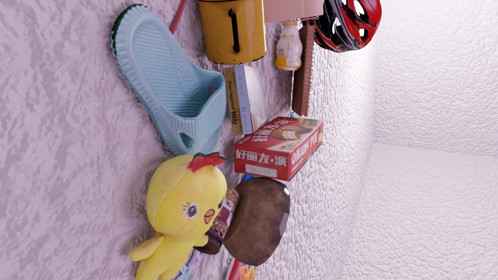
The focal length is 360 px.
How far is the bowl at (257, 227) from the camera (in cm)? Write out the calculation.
Edges: (267, 178), (247, 264)
Real size ~ 16.2 cm
Apparent size = sqrt((267 - 247)**2 + (264 - 178)**2) = 88 px
Distance = focal length * real size / apparent size = 360 * 16.2 / 88 = 66.3 cm
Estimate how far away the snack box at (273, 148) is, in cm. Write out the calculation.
Edges: (234, 143), (321, 143)
Real size ~ 18.0 cm
Apparent size = 321 - 234 = 87 px
Distance = focal length * real size / apparent size = 360 * 18.0 / 87 = 74.5 cm
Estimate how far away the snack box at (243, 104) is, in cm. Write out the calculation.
Edges: (239, 65), (250, 133)
Real size ~ 11.9 cm
Apparent size = sqrt((250 - 239)**2 + (133 - 65)**2) = 69 px
Distance = focal length * real size / apparent size = 360 * 11.9 / 69 = 62.1 cm
